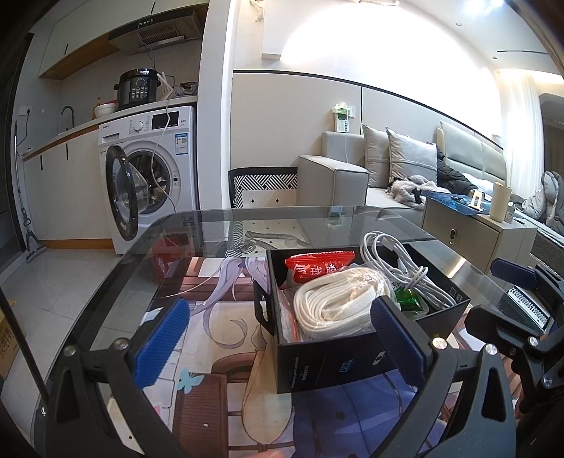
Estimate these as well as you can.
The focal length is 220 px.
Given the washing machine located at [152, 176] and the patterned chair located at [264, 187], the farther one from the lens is the patterned chair.
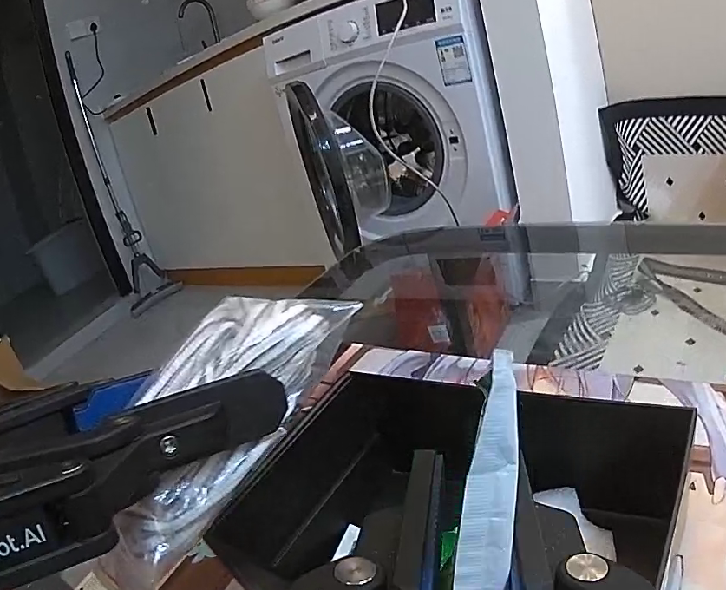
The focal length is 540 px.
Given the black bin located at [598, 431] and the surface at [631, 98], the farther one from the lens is the surface at [631, 98].
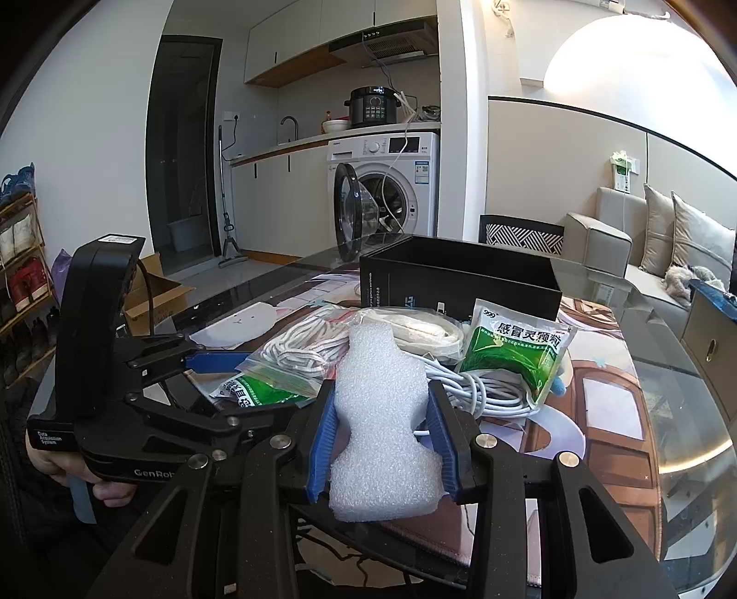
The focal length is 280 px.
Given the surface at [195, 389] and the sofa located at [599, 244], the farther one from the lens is the sofa located at [599, 244].
